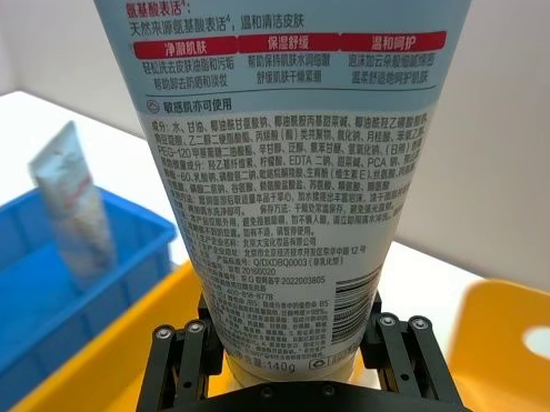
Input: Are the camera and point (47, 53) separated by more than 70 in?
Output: No.
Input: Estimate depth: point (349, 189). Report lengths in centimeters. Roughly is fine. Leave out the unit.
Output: 9
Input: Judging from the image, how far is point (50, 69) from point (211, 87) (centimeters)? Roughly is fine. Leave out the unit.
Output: 78
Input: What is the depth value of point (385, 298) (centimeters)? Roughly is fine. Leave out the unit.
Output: 46
